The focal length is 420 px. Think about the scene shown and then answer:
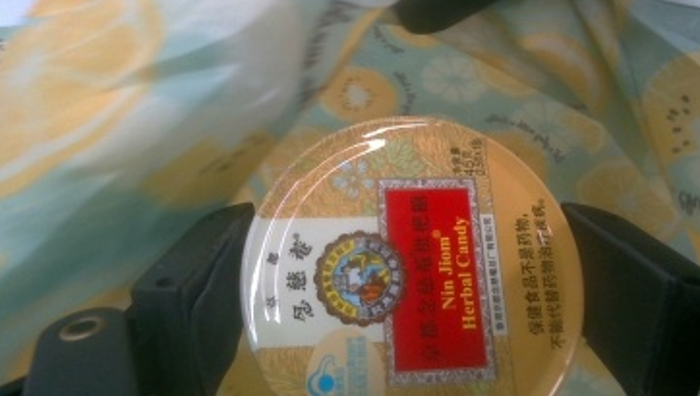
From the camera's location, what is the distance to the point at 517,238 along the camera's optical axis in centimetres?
7.5

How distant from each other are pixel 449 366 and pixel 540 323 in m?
0.018

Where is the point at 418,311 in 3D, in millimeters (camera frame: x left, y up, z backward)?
(-12, -19, -71)

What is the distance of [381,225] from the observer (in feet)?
0.244

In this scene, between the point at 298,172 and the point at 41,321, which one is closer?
the point at 298,172

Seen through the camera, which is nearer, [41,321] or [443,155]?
[443,155]

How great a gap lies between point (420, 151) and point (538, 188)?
23 millimetres

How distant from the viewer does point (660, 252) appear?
69mm

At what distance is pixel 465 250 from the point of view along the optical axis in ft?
0.242

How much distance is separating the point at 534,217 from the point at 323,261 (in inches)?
1.56

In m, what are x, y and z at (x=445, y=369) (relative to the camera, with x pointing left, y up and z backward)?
(-0.016, -0.029, -0.069)

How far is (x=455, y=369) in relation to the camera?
2.70 inches

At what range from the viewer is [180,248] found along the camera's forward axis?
0.252ft

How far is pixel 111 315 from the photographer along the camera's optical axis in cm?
6.3

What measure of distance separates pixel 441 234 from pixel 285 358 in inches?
1.34

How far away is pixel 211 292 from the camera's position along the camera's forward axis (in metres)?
0.071

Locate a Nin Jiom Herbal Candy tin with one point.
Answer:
[410, 282]
